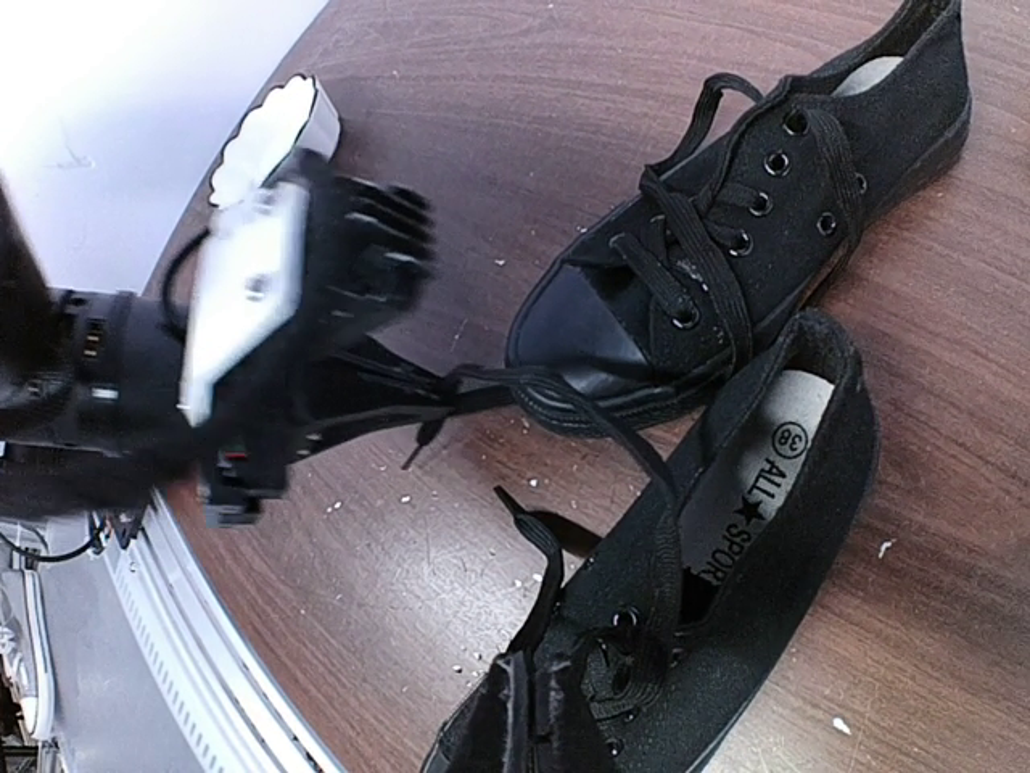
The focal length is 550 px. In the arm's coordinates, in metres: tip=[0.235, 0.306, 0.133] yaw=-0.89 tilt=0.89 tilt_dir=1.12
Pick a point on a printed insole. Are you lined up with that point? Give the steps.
Printed insole: pixel (742, 491)
Going straight down, the gripper lands at: (632, 640)
Error right in the image ≈ 0.032 m
Error up in the image ≈ 0.045 m
Image right, in the arm's axes = (cos(yaw), sin(yaw)) = (cos(-0.89), sin(-0.89)) = (0.629, -0.777)
Image up, in the arm's axes = (-sin(yaw), cos(yaw)) = (0.777, 0.629)
Move = error right * image right + error up * image up = 0.032 * (0.629, -0.777) + 0.045 * (0.777, 0.629) = (0.055, 0.003) m
Target = tip + move = (0.235, 0.306) + (0.055, 0.003) = (0.290, 0.309) m
Length of the move = sqrt(0.055^2 + 0.003^2) = 0.055 m
Lined up (within 0.02 m)? 0.055 >= 0.02, so no
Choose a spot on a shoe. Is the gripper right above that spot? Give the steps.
Shoe: pixel (688, 281)
Going straight down, the gripper lands at: (632, 640)
Error right in the image ≈ 0.026 m
Error up in the image ≈ 0.115 m
Image right, in the arm's axes = (cos(yaw), sin(yaw)) = (cos(-0.89), sin(-0.89)) = (0.629, -0.777)
Image up, in the arm's axes = (-sin(yaw), cos(yaw)) = (0.777, 0.629)
Move = error right * image right + error up * image up = 0.026 * (0.629, -0.777) + 0.115 * (0.777, 0.629) = (0.106, 0.052) m
Target = tip + move = (0.235, 0.306) + (0.106, 0.052) = (0.341, 0.358) m
Length of the move = sqrt(0.106^2 + 0.052^2) = 0.118 m
Lined up (within 0.02 m)? 0.118 >= 0.02, so no
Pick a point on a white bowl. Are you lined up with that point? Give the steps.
White bowl: pixel (295, 116)
Going straight down, the gripper lands at: (632, 640)
Error right in the image ≈ -0.242 m
Error up in the image ≈ 0.358 m
Image right, in the arm's axes = (cos(yaw), sin(yaw)) = (cos(-0.89), sin(-0.89)) = (0.629, -0.777)
Image up, in the arm's axes = (-sin(yaw), cos(yaw)) = (0.777, 0.629)
Move = error right * image right + error up * image up = -0.242 * (0.629, -0.777) + 0.358 * (0.777, 0.629) = (0.126, 0.413) m
Target = tip + move = (0.235, 0.306) + (0.126, 0.413) = (0.361, 0.719) m
Length of the move = sqrt(0.126^2 + 0.413^2) = 0.432 m
Lined up (within 0.02 m)? 0.432 >= 0.02, so no
